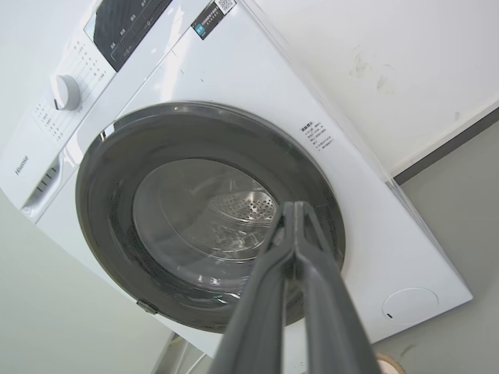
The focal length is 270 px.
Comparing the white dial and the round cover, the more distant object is the round cover.
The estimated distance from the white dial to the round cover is 74.1 cm.
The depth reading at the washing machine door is 51.2 cm.
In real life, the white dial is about 5.4 cm long.
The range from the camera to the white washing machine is 48.0 cm.
